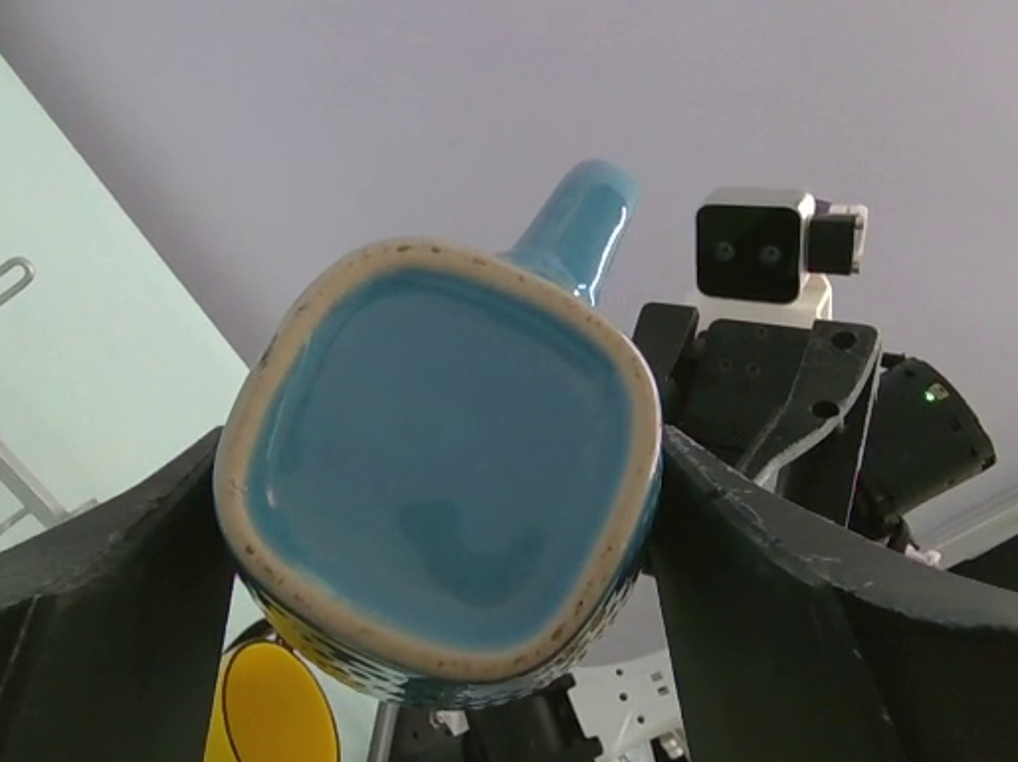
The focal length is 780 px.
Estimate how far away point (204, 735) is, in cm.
11.9
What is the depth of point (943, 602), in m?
0.062
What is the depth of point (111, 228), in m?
0.699
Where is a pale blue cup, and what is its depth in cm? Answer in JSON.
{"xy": [436, 472], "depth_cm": 9.6}
